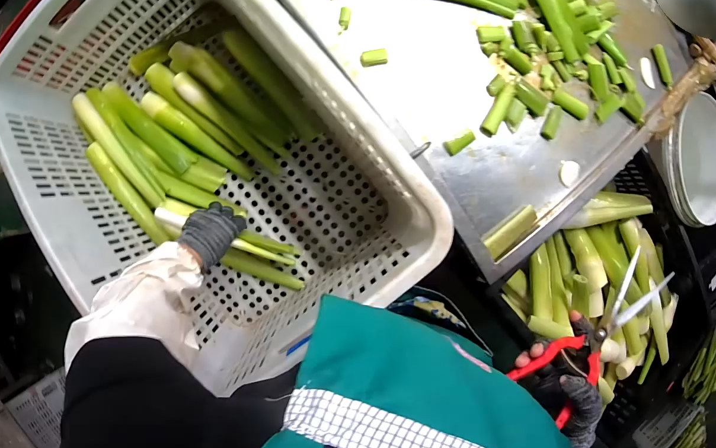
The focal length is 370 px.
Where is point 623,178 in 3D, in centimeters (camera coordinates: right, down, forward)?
(53.5, -7.6, 58.4)

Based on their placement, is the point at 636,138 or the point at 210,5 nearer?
the point at 636,138

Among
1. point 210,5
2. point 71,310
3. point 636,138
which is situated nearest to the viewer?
point 71,310

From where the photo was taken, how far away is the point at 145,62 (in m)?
0.573

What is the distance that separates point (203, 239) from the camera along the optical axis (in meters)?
0.506

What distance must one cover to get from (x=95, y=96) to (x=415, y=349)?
0.705 m

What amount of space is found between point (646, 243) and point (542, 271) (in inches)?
9.60

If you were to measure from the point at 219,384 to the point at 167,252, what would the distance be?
0.645 feet

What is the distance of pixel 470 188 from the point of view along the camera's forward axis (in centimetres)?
43.3

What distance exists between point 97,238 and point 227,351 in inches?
10.99

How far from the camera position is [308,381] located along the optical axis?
21.6 centimetres

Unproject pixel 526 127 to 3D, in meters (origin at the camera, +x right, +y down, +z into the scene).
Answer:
(0.219, -0.119, 0.424)

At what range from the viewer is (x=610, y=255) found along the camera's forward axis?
1.915 ft

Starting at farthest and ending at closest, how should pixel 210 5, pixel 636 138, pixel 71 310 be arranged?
pixel 210 5
pixel 636 138
pixel 71 310

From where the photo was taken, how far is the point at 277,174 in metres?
0.636

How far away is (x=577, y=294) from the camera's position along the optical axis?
56.2 cm

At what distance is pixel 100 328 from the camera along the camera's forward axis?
0.841 ft

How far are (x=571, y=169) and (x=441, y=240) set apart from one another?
0.236m

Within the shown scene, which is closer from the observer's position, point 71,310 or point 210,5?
point 71,310

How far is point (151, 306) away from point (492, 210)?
41.5 centimetres

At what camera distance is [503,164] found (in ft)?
1.418

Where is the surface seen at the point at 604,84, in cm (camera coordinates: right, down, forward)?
(35.7, -18.7, 40.4)
